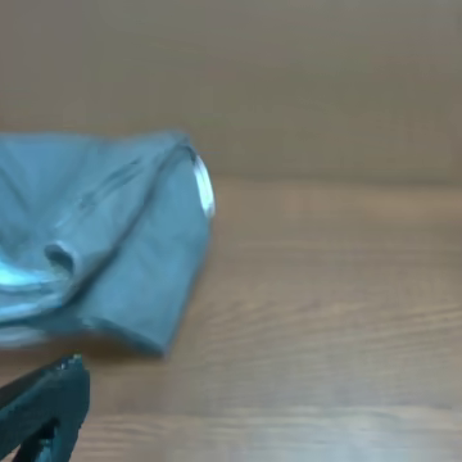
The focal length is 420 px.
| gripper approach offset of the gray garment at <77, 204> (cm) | 27 |
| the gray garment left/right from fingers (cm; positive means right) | -19 |
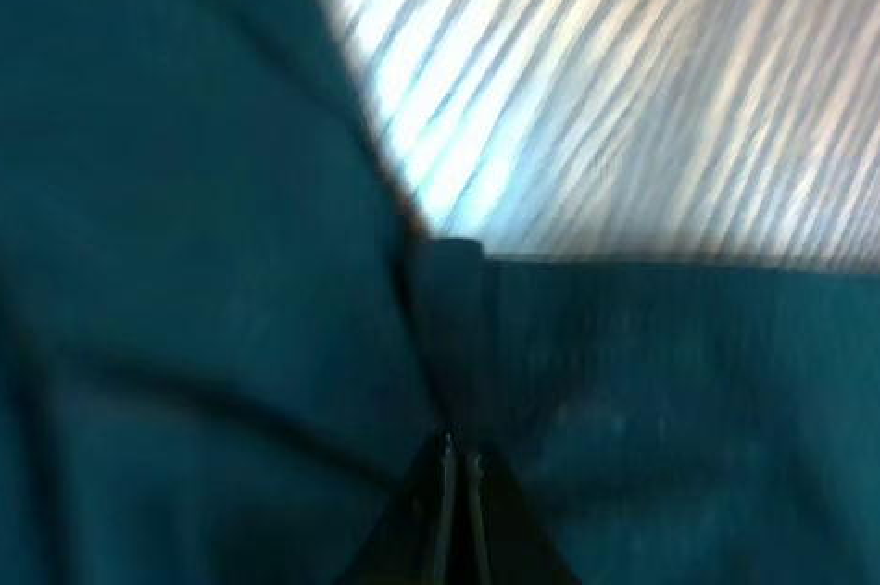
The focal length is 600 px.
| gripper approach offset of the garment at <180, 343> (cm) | 4 |
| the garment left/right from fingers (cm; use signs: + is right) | -6 |
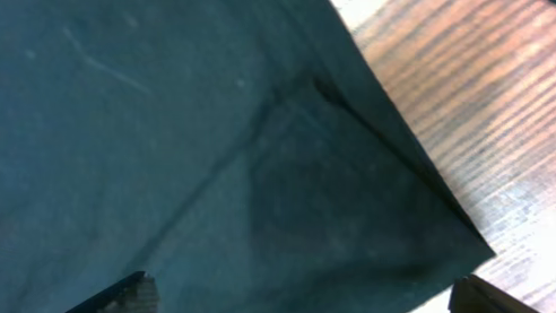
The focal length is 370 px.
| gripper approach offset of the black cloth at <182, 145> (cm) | 10 |
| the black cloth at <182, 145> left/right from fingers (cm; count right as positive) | -6 |
